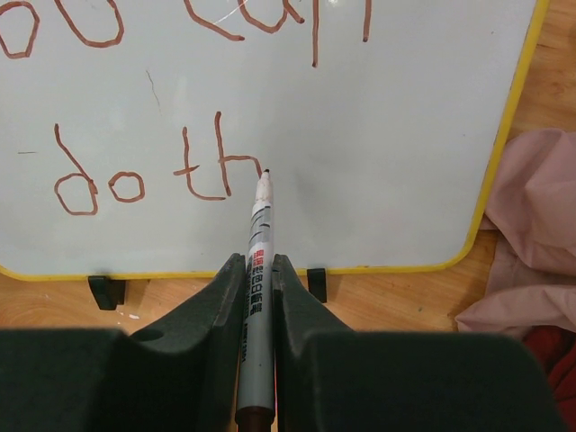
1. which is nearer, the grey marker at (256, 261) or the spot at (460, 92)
The grey marker at (256, 261).
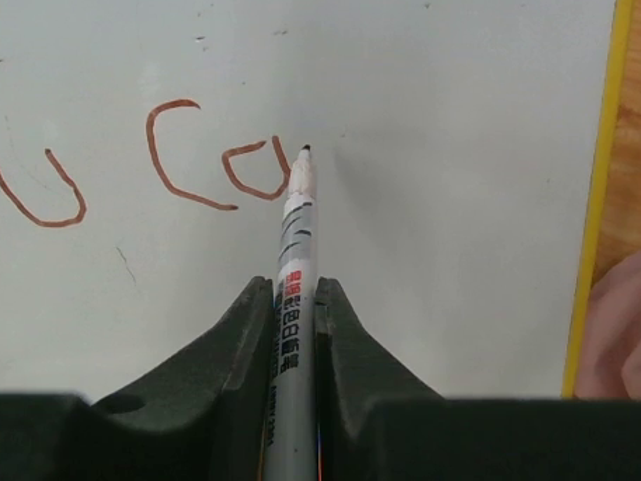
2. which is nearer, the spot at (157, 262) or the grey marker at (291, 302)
The grey marker at (291, 302).
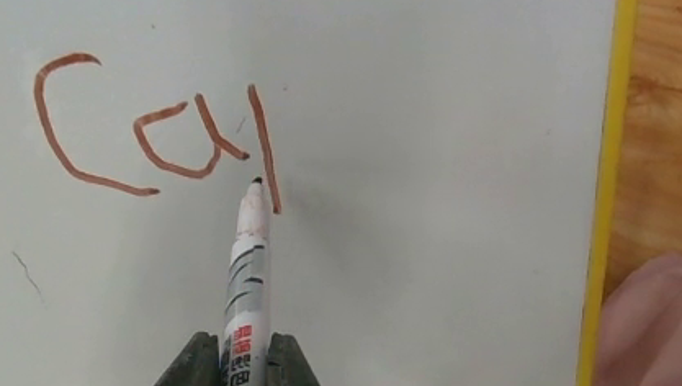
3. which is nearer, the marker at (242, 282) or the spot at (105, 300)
The marker at (242, 282).
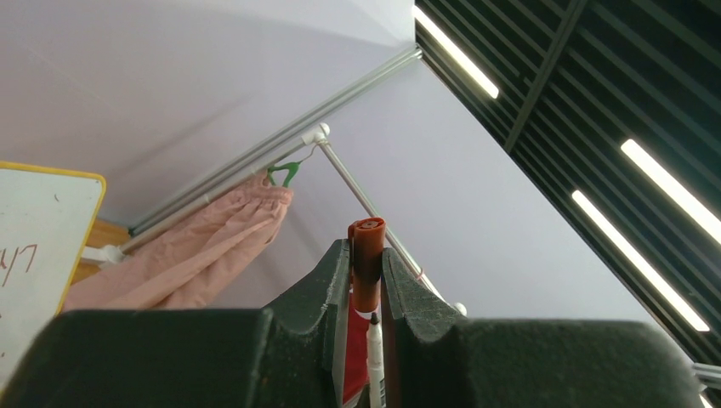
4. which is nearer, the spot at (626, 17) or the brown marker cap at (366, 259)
The brown marker cap at (366, 259).
